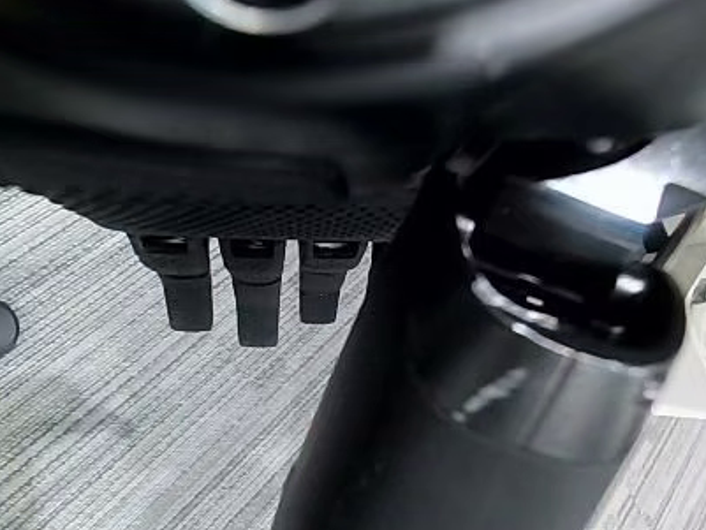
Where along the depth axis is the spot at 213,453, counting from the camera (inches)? The spot at 213,453 sits 24.1 in from the camera.
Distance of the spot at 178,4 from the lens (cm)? The camera is separated from the spot at 178,4 by 5.0 cm.
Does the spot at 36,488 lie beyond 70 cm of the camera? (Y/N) N
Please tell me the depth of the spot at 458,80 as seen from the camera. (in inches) The spot at 458,80 lies at roughly 2.2 in from the camera.
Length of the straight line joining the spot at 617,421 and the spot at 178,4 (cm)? The vector from the spot at 617,421 to the spot at 178,4 has a length of 6.3 cm.
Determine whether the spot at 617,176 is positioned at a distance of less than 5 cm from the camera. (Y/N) N
